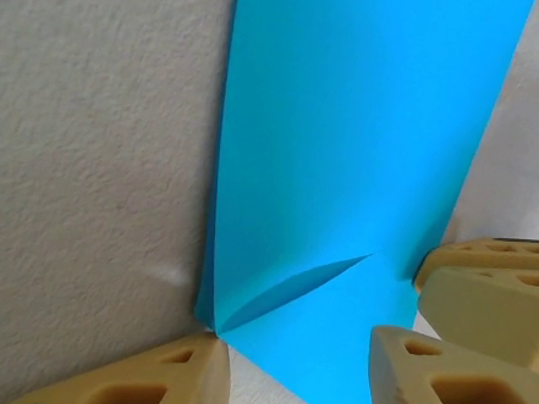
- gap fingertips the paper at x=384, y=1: 0.07 m.
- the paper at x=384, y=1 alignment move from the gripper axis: 0.02 m to the right, 0.06 m up.
